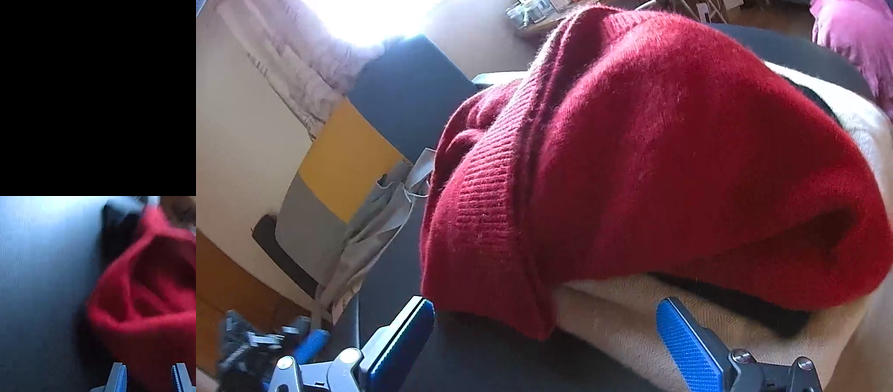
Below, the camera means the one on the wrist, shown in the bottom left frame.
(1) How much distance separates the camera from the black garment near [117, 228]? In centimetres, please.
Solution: 34.0
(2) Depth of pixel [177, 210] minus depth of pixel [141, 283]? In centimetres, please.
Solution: 82.9
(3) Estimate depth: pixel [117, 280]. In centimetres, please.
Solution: 26.4
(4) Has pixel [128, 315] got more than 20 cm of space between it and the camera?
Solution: Yes
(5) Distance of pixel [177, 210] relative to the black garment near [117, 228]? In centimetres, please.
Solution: 95.7
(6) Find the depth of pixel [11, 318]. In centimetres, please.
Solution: 19.0
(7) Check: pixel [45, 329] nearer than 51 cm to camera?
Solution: Yes
